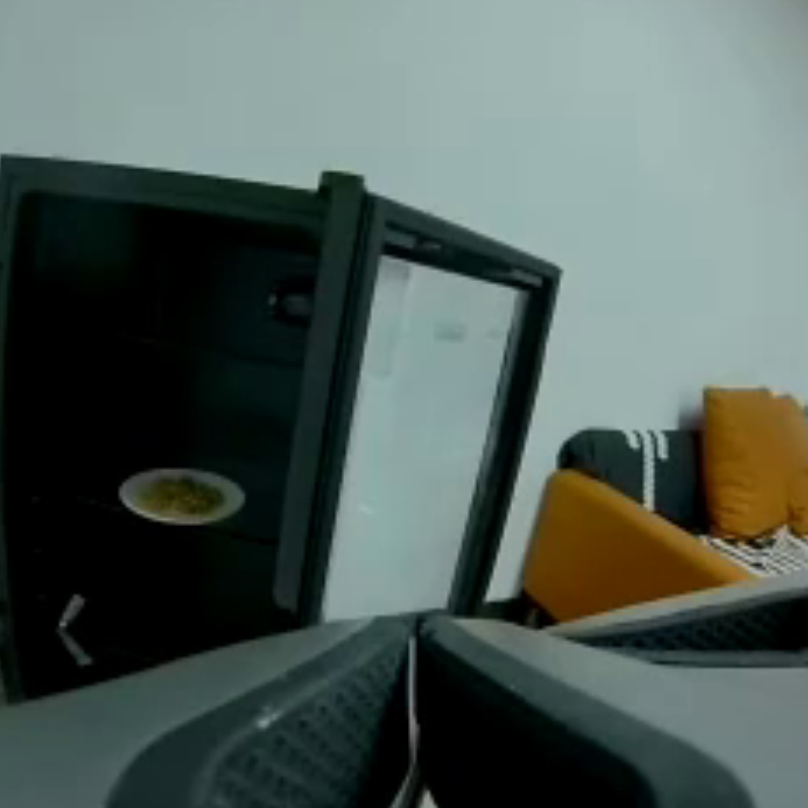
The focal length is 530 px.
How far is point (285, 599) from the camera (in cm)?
45.2
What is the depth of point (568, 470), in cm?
143.6
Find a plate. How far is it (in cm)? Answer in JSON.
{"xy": [127, 491], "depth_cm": 61.0}
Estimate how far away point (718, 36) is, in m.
1.41
